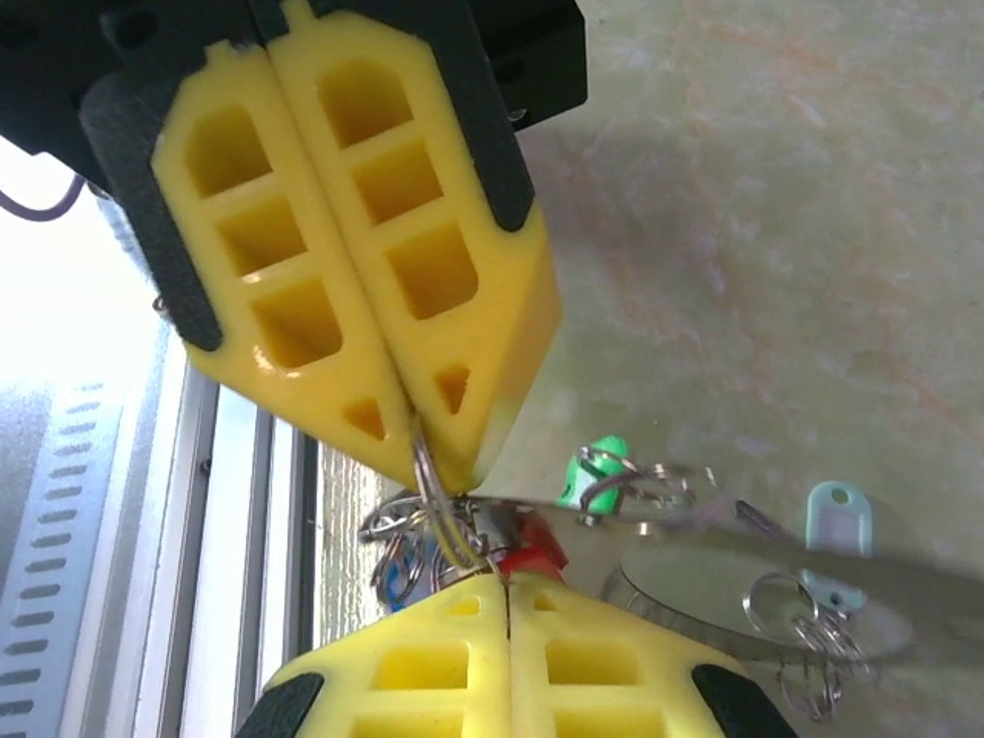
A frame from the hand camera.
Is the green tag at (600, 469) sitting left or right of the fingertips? Looks like right.
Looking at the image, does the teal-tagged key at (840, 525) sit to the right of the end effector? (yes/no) yes
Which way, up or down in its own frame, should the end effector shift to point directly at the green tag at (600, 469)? Go down.
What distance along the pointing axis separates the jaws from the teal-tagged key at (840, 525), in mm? 110 millimetres or so.
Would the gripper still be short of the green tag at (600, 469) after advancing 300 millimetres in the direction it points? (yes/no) no
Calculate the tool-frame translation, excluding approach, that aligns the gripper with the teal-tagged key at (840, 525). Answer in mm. Move 128 millimetres right and 75 millimetres down.
